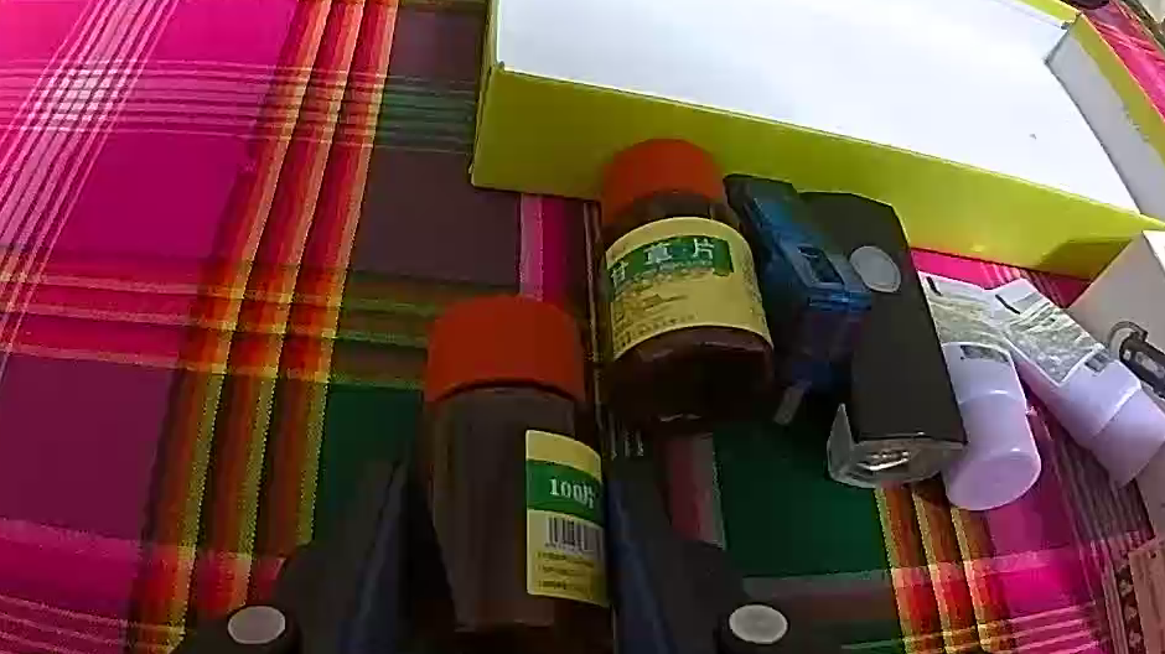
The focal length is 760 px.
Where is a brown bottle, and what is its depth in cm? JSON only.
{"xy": [511, 470], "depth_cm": 10.4}
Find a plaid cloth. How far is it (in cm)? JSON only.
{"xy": [97, 325], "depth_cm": 14.3}
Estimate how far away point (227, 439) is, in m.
0.133
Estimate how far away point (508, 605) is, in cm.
9.3
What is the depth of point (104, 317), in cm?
14.4
